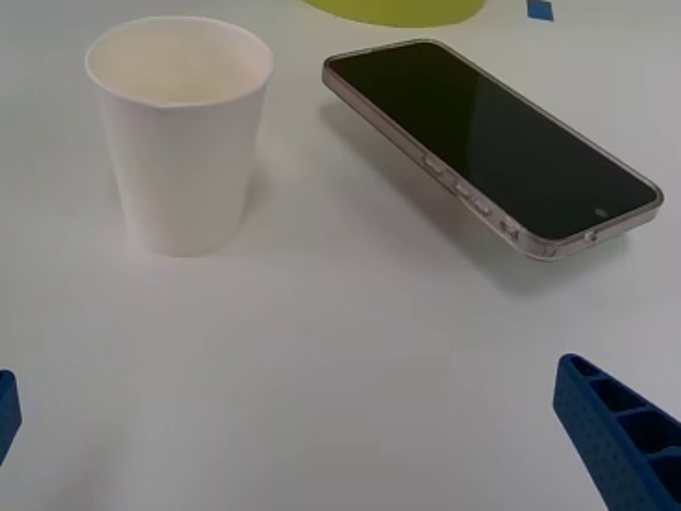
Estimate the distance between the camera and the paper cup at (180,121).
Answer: 25.7 centimeters
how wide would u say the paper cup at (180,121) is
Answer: 6.1 centimeters
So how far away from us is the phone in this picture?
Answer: 31.1 centimeters
